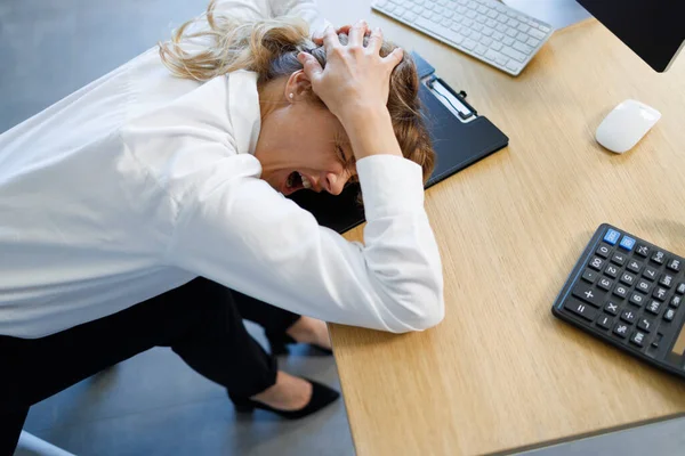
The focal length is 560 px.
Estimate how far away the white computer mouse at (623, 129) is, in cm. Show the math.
Endpoints: (645, 104), (604, 148)
Physical size ≈ 9.3 cm
Apparent size = √((645 − 604)² + (148 − 104)²) = 60 px
Distance from the camera = focal length × physical size / apparent size = 560 × 9.3 / 60 = 86.8 cm
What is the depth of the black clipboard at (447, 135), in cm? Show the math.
Endpoints: (461, 92), (341, 233)
Physical size ≈ 28.5 cm
Apparent size = √((461 − 341)² + (233 − 92)²) = 185 px
Distance from the camera = focal length × physical size / apparent size = 560 × 28.5 / 185 = 86.3 cm
